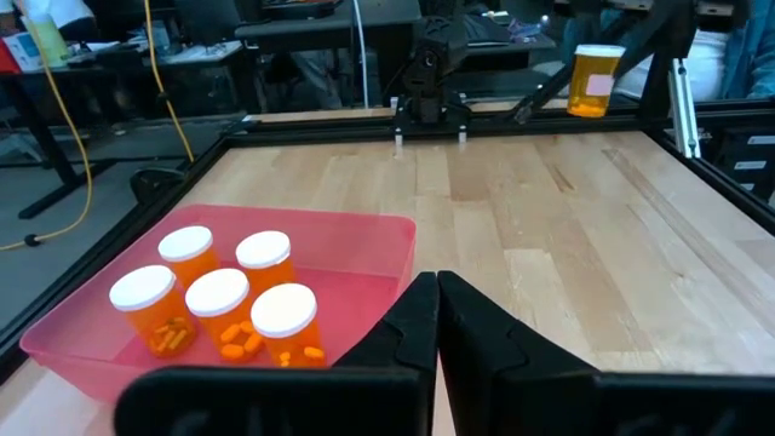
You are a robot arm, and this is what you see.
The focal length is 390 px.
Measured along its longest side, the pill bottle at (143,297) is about 7.8 cm.
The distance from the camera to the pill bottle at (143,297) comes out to 30.0 cm.
